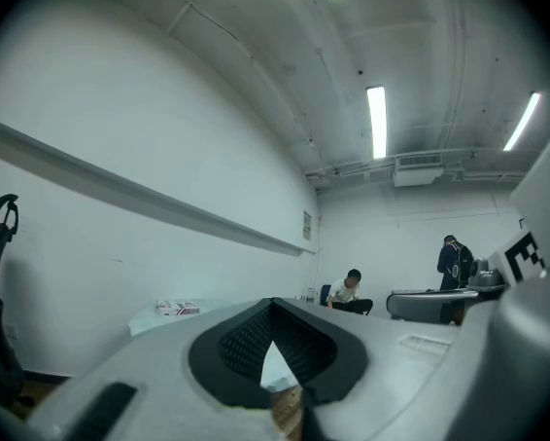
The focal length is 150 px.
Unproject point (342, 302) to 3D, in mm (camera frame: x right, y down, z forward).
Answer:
(1105, 1297, 2062)

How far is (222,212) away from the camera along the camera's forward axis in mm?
1249

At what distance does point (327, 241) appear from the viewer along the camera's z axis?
10.342ft

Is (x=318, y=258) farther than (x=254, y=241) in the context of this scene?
Yes

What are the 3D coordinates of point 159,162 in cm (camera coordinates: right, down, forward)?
(-79.3, -42.2, 82.2)

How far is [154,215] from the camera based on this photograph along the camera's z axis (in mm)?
893

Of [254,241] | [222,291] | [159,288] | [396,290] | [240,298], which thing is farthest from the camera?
[396,290]

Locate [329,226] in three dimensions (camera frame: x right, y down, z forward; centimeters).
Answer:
(124.9, 12.5, 324.7)

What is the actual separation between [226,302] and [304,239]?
1857mm

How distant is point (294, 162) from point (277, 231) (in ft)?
4.849

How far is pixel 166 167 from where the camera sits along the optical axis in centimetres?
86.4

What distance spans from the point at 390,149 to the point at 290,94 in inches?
76.86

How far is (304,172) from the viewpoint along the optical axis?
2949 mm

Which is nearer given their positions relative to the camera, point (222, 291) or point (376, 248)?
point (222, 291)

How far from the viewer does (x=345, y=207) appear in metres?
3.204

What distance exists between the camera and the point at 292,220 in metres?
2.358

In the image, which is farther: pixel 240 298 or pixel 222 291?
pixel 240 298

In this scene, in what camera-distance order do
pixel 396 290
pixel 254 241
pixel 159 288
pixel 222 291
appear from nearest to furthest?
pixel 159 288, pixel 222 291, pixel 254 241, pixel 396 290

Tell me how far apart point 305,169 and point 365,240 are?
6.251 feet

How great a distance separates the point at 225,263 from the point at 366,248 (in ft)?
8.887

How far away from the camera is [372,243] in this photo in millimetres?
2679

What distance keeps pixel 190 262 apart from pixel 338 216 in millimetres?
3065

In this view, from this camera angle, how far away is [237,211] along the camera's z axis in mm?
1405
